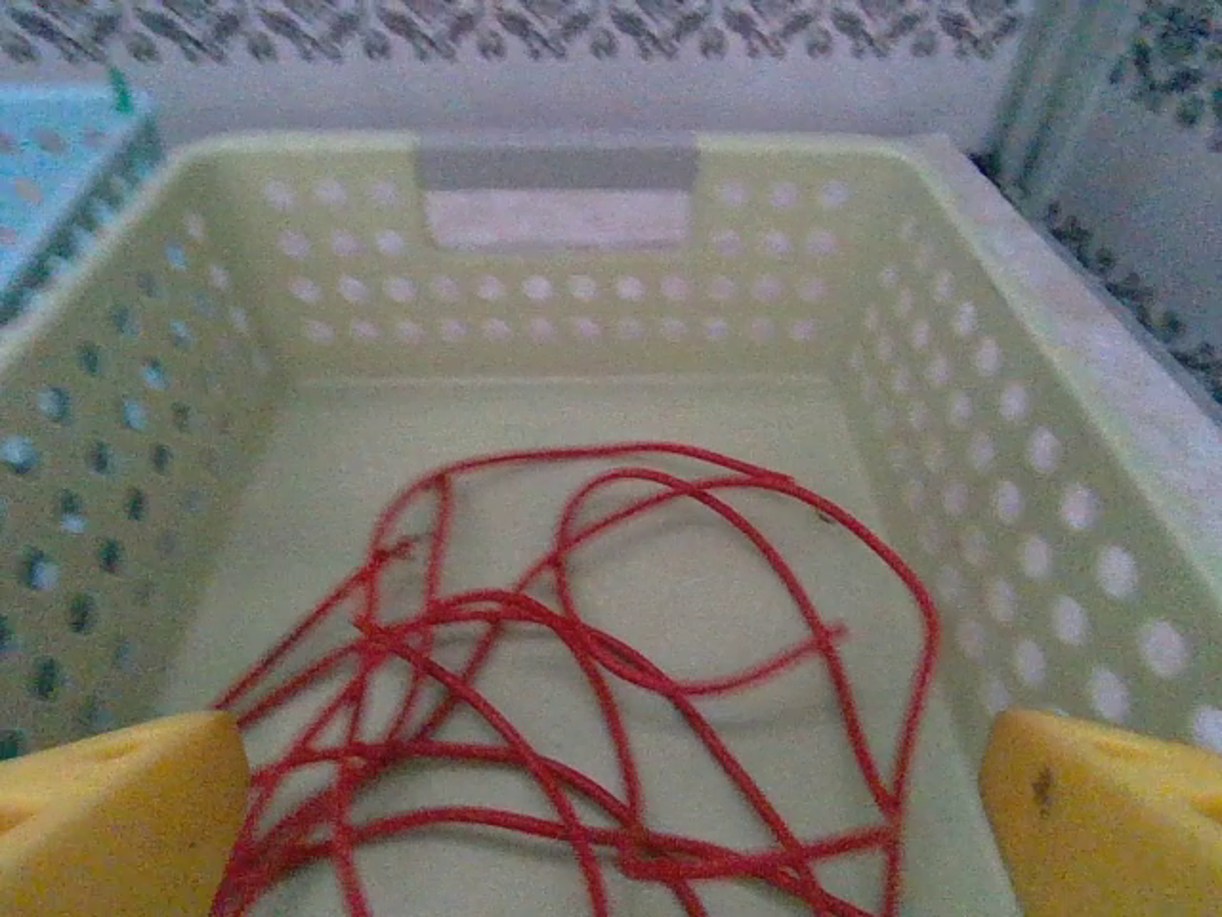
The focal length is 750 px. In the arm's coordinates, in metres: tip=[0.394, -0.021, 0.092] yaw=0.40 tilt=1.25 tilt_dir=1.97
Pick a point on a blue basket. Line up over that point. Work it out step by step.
Blue basket: at (86, 134)
Where the gripper would land: below the image
Error right in the image ≈ -0.163 m
Error up in the image ≈ 0.196 m
Image right, in the arm's axes = (cos(yaw), sin(yaw)) = (cos(0.40), sin(0.40)) = (0.921, 0.389)
Image up, in the arm's axes = (-sin(yaw), cos(yaw)) = (-0.389, 0.921)
Move = error right * image right + error up * image up = -0.163 * (0.921, 0.389) + 0.196 * (-0.389, 0.921) = (-0.226, 0.117) m
New position = tip + move = (0.394, -0.021) + (-0.226, 0.117) = (0.168, 0.096) m
Distance to move = sqrt((-0.226)^2 + 0.117^2) = 0.254 m
Lined up before moving (within 0.02 m)? 0.254 >= 0.02, so no
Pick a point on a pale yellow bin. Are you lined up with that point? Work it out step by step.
Pale yellow bin: at (273, 348)
Where the gripper would land: below the image
Error right in the image ≈ -0.111 m
Error up in the image ≈ 0.162 m
Image right, in the arm's axes = (cos(yaw), sin(yaw)) = (cos(0.40), sin(0.40)) = (0.921, 0.389)
Image up, in the arm's axes = (-sin(yaw), cos(yaw)) = (-0.389, 0.921)
Move = error right * image right + error up * image up = -0.111 * (0.921, 0.389) + 0.162 * (-0.389, 0.921) = (-0.165, 0.106) m
New position = tip + move = (0.394, -0.021) + (-0.165, 0.106) = (0.229, 0.085) m
Distance to move = sqrt((-0.165)^2 + 0.106^2) = 0.196 m
Lined up (within 0.02 m)? 0.196 >= 0.02, so no
